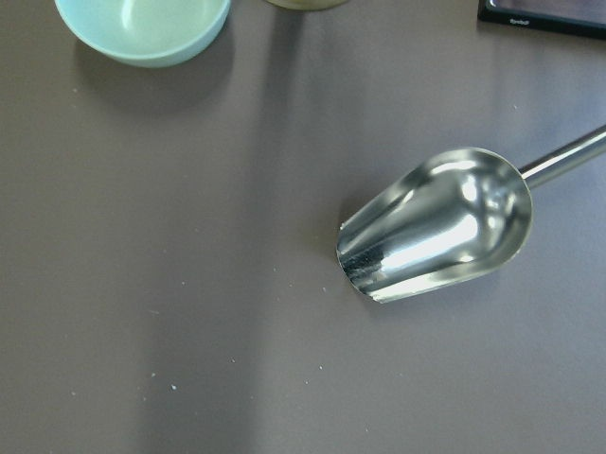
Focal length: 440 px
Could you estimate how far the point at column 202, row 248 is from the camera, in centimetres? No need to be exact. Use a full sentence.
The depth of the point at column 202, row 248 is 36 centimetres.

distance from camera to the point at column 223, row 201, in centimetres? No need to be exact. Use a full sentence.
From where the picture was taken, the point at column 223, row 201 is about 37 centimetres away.

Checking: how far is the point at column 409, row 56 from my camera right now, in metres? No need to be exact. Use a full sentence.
From the lens, the point at column 409, row 56 is about 0.38 metres away.

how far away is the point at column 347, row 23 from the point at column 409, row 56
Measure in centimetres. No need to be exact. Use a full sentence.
Taking depth into account, the point at column 409, row 56 and the point at column 347, row 23 are 6 centimetres apart.

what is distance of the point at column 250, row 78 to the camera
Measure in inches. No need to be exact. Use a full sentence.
From where the picture was taken, the point at column 250, row 78 is about 15 inches away.

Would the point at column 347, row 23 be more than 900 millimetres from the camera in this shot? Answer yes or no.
No.

